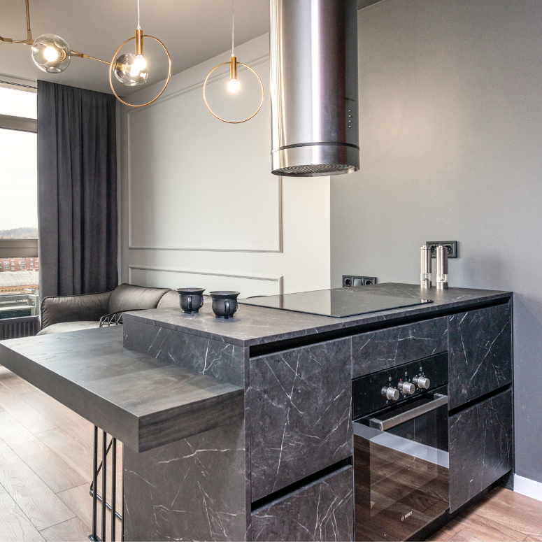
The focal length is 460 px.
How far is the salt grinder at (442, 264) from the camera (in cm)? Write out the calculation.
Opposite edges: (442, 244), (442, 289)
Real size: about 20.3 cm
Size in the image = 289 - 244 = 45 px
Depth = focal length * real size / size in the image = 460 * 20.3 / 45 = 207.5 cm
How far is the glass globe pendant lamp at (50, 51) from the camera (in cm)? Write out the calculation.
Opposite edges: (31, 53), (70, 53)
Real size: about 16.9 cm
Size in the image = 70 - 31 = 39 px
Depth = focal length * real size / size in the image = 460 * 16.9 / 39 = 199.3 cm
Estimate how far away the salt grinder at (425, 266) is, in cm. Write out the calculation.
Opposite edges: (425, 244), (425, 288)
Real size: about 20.3 cm
Size in the image = 288 - 244 = 44 px
Depth = focal length * real size / size in the image = 460 * 20.3 / 44 = 212.2 cm
